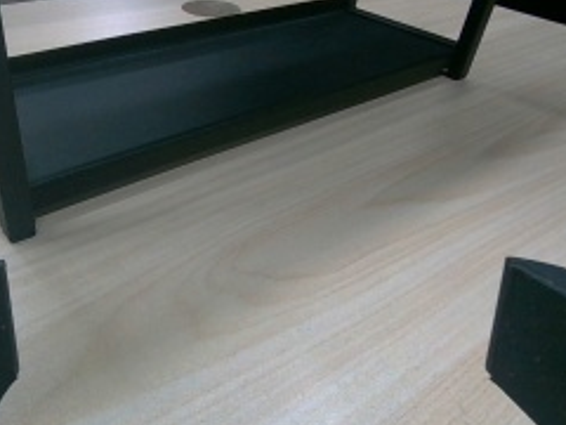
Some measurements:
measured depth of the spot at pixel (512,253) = 21cm
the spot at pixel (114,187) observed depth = 21cm
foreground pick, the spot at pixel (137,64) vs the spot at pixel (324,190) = The spot at pixel (324,190)
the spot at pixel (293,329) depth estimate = 16cm
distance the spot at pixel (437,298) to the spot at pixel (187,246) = 9cm
